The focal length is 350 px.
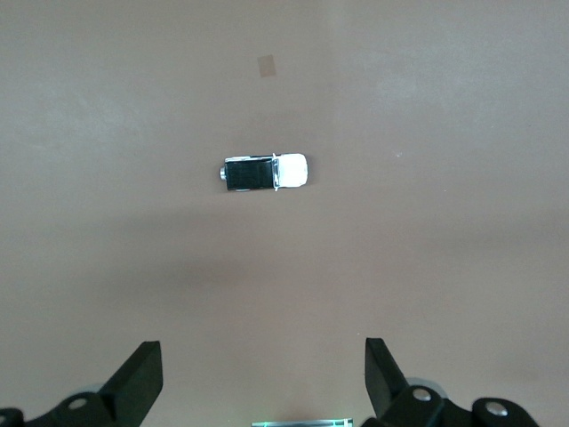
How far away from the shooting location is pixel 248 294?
23.69 inches

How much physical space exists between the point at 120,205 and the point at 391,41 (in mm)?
498

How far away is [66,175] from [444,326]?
0.69 metres

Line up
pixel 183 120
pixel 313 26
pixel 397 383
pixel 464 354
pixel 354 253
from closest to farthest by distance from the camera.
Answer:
pixel 397 383 → pixel 313 26 → pixel 183 120 → pixel 354 253 → pixel 464 354

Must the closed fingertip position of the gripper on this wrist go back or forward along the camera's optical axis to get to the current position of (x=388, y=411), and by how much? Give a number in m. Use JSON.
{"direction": "back", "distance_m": 0.060}

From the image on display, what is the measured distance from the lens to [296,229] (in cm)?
57.4

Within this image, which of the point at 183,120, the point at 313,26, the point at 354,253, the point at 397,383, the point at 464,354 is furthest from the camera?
the point at 464,354

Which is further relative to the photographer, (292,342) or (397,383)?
(292,342)

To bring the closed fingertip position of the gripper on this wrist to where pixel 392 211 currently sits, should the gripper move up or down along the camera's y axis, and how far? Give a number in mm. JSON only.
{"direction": "up", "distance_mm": 72}

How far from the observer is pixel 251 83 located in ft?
1.72

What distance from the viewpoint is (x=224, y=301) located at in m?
0.61

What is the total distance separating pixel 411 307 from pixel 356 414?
24.2cm

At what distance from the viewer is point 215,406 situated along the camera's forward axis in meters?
0.66

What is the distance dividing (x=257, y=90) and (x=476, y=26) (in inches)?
13.12

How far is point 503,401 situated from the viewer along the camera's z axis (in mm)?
101

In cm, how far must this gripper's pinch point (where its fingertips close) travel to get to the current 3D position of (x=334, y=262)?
43.0

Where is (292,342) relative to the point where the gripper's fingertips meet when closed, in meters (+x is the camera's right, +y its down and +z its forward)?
(0.021, 0.163, 0.456)

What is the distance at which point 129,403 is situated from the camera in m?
0.12

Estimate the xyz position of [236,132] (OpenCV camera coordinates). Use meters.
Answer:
(-0.080, -0.132, 0.541)

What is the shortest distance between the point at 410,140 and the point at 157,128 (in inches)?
15.62

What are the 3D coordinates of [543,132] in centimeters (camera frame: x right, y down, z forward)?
(39.6, -13.1, 52.7)

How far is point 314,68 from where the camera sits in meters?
0.52

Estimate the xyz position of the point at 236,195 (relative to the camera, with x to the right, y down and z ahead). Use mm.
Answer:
(-84, -36, 564)

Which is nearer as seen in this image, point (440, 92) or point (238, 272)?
point (440, 92)

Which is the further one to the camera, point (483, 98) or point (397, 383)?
point (483, 98)

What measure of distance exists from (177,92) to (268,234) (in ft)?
0.87

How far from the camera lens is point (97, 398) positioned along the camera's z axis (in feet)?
0.34
